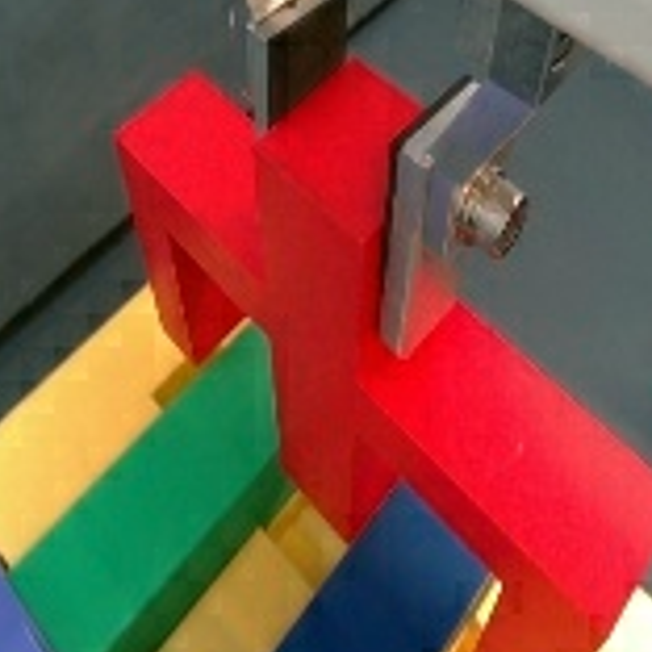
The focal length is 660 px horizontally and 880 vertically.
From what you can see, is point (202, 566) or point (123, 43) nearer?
point (202, 566)

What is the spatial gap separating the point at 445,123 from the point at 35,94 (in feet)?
0.97

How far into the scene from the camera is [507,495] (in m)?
0.13

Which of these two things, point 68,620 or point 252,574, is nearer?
point 68,620

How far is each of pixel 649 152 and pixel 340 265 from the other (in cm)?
36.9

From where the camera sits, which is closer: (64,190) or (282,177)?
(282,177)

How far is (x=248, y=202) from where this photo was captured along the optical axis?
0.565 ft

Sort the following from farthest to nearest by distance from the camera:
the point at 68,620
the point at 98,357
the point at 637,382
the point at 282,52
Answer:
the point at 637,382
the point at 98,357
the point at 68,620
the point at 282,52

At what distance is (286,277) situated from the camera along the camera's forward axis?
0.15m

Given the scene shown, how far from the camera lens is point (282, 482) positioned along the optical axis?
23.7cm

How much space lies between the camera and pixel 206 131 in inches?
7.29

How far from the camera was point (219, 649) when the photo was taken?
0.702ft

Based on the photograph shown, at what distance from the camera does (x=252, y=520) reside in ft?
0.75

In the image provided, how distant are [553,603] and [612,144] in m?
0.36

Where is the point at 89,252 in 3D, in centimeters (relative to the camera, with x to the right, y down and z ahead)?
(-13.4, -3.1, 37.0)

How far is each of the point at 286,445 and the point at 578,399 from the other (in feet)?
0.66

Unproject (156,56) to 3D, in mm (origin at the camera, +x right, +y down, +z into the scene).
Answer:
(-98, -116, 383)

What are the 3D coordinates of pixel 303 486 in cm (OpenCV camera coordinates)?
(-0.7, 3.7, 19.9)

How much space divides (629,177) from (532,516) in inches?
13.19

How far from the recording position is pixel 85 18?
1.177 feet

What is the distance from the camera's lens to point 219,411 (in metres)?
0.23

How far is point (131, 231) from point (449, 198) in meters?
0.30

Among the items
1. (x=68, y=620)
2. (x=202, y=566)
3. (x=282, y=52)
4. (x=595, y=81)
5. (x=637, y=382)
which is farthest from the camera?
(x=595, y=81)
